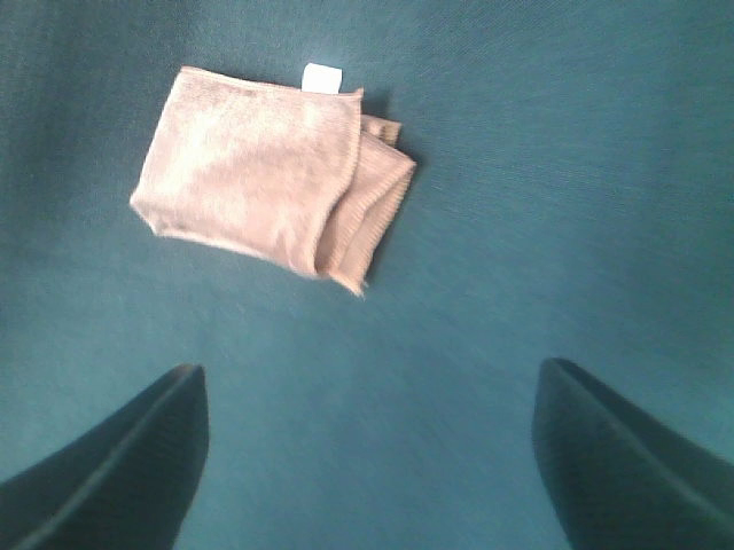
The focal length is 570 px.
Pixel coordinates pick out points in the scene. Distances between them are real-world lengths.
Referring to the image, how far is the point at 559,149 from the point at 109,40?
14.31 inches

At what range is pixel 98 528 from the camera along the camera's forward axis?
74 mm

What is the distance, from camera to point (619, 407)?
0.095 m

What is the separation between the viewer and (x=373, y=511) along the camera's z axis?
0.395m

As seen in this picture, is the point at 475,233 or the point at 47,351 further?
the point at 47,351

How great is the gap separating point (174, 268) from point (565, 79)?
31.2cm

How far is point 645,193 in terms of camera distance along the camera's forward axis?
36.2 centimetres

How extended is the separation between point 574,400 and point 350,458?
0.326 m

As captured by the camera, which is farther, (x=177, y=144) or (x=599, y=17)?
(x=177, y=144)

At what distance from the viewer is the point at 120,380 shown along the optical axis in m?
0.450

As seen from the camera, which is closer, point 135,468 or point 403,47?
point 135,468

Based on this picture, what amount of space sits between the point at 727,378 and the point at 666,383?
0.109 ft

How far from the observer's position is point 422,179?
39.8 centimetres

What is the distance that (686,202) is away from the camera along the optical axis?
0.355 meters

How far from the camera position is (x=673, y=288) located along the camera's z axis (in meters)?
0.355

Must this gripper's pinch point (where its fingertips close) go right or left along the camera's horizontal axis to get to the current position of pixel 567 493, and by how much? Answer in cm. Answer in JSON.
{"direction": "right", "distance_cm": 3.6}

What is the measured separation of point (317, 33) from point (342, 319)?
21.0cm

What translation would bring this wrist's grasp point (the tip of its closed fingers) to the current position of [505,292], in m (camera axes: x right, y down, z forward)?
(0.091, -0.006, 0.260)

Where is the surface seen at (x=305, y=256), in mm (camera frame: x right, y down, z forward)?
(-42, 1, 393)

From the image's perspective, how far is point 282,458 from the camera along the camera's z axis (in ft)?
1.356

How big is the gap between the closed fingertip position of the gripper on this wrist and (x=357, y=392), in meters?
0.289

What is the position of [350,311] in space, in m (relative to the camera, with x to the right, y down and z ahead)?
(-0.012, 0.040, 0.407)

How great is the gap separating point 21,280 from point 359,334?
29.4 cm

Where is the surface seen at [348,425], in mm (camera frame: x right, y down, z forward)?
(-13, 119, 403)

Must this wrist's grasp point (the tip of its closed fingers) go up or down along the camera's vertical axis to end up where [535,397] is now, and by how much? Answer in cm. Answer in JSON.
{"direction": "down", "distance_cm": 6.0}

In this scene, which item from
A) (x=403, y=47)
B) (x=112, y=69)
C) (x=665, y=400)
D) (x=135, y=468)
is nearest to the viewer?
(x=135, y=468)

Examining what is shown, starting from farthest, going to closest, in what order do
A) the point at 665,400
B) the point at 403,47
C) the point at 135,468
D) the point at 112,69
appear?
the point at 112,69, the point at 403,47, the point at 665,400, the point at 135,468
